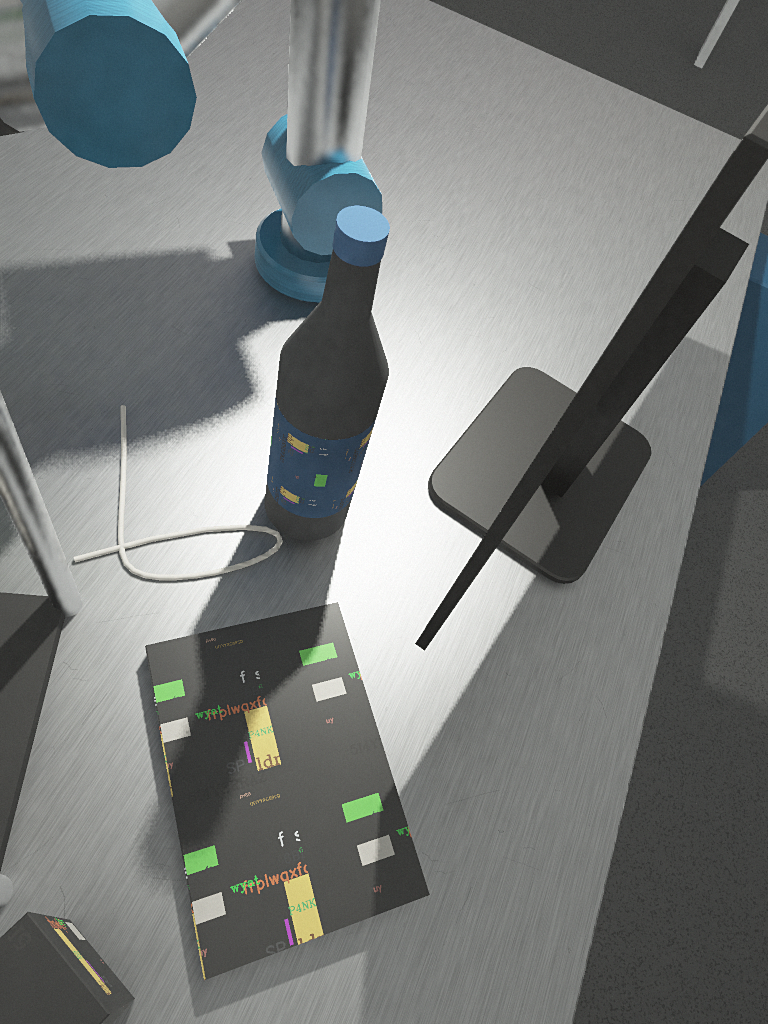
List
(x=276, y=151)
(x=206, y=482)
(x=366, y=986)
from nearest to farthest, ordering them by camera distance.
(x=366, y=986), (x=206, y=482), (x=276, y=151)

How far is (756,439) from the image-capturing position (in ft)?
6.120

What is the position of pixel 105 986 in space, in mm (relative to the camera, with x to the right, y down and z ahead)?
(-150, 255, 388)

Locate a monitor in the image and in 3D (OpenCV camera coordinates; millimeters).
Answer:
(539, 401), at (164, -117, 761)

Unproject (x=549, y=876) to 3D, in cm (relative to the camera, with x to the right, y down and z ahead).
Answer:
(12.2, 26.8, 53.1)

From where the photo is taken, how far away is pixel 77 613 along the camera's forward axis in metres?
0.562

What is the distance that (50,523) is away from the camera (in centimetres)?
45.8

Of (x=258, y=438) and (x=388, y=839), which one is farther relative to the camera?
(x=258, y=438)

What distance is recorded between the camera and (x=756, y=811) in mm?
1352

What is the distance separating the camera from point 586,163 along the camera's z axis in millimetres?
1034

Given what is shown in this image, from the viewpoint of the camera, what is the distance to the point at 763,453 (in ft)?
6.050

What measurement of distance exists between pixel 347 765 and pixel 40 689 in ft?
0.743

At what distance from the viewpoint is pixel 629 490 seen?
723 millimetres

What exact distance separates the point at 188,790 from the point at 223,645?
106 millimetres

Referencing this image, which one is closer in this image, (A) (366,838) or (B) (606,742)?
(A) (366,838)

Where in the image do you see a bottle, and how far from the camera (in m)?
[329,388], 0.469 m

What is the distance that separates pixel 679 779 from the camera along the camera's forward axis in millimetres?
1354

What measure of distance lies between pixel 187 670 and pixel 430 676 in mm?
193

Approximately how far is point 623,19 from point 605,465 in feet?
10.219
